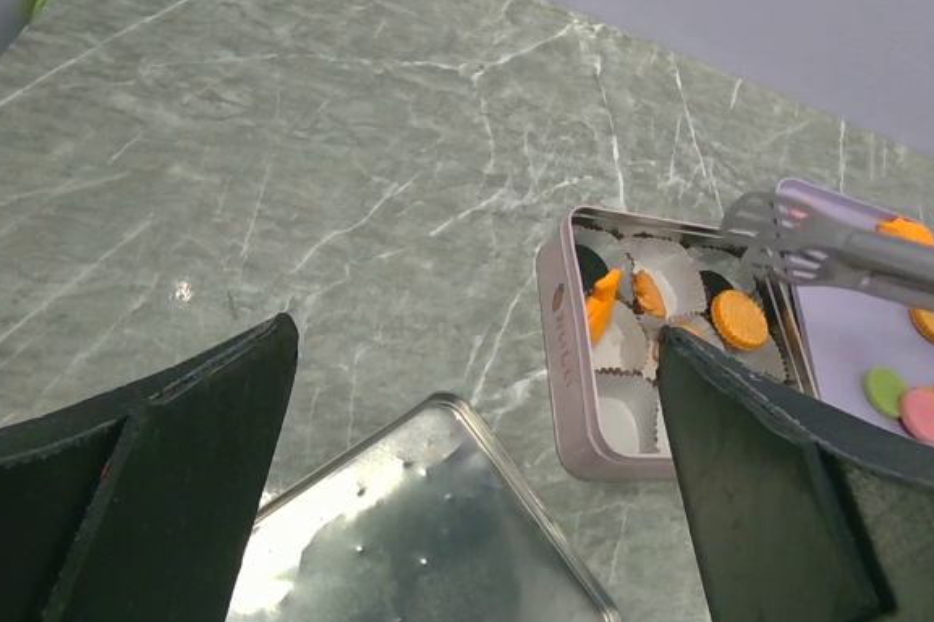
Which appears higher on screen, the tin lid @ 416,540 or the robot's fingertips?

the robot's fingertips

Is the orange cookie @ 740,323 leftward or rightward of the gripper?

right

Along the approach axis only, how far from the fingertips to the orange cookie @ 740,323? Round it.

~19 cm

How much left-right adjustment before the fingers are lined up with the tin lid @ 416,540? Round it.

4 cm to the left

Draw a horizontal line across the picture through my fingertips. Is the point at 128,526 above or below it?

below

